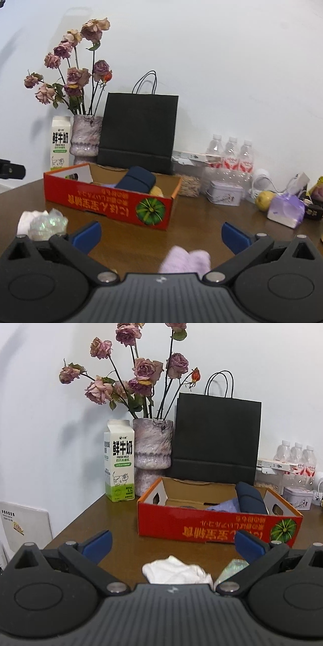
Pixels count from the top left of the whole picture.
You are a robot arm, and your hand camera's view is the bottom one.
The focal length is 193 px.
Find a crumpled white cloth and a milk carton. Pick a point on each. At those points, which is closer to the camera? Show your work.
Crumpled white cloth: at (175, 571), depth ≈ 25.1 cm
Milk carton: at (119, 464), depth ≈ 52.0 cm
Compare the depths: 25.1 < 52.0
Closer to the camera: crumpled white cloth
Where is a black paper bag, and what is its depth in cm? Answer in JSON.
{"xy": [216, 438], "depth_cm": 54.1}
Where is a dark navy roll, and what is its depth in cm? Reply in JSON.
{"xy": [249, 498], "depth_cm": 38.2}
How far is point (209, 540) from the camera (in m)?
0.35
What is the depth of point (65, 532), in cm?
33.9
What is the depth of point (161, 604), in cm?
5.1
